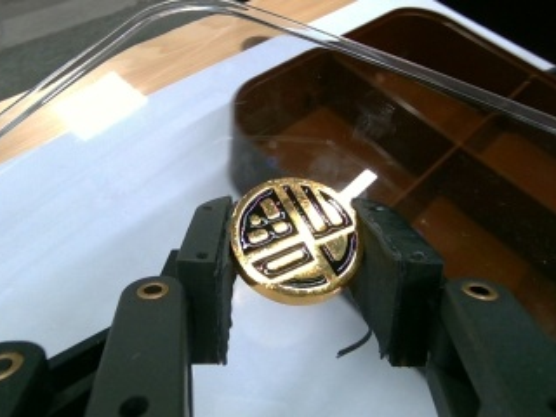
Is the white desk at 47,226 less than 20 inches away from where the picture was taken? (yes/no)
Yes
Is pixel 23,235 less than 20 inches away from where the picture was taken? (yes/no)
Yes
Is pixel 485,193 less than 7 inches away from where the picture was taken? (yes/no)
No
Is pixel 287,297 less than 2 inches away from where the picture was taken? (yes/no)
No
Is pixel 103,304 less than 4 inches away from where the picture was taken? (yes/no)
No
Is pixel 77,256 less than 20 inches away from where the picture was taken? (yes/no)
Yes
